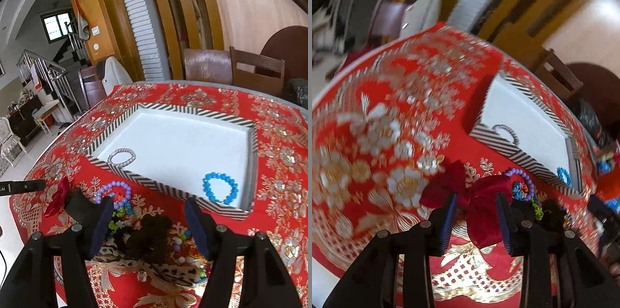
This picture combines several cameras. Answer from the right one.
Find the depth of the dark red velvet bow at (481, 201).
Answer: Roughly 0.147 m.
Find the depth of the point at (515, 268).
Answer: Roughly 0.165 m.
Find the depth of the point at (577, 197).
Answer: Roughly 0.285 m.
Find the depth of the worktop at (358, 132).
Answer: Roughly 0.156 m.
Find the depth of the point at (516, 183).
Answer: Roughly 0.229 m.
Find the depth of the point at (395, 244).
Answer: Roughly 0.063 m.
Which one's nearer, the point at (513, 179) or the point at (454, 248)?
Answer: The point at (454, 248) sits closer.
